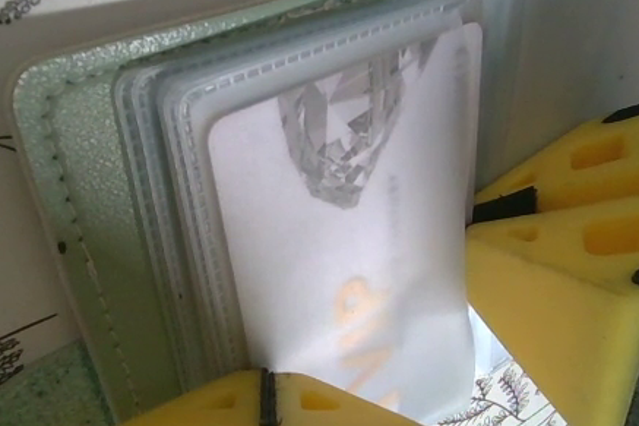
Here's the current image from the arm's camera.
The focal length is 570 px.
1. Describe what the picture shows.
A close-up of a green card holder with clear plastic sleeves, the front one holding a whitish card with a faceted gem design and faint orange lettering, with yellow gripper fingers at the edges.
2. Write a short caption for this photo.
A pale card printed with a grey gem sits in a clear sleeve between yellow gripper fingers.
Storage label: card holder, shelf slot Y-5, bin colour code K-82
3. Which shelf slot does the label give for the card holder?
Slot Y-5
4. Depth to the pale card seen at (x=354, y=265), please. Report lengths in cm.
9.7 cm
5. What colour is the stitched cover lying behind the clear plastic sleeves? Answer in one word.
Green
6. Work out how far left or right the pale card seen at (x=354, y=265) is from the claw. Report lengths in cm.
right by 1.5 cm
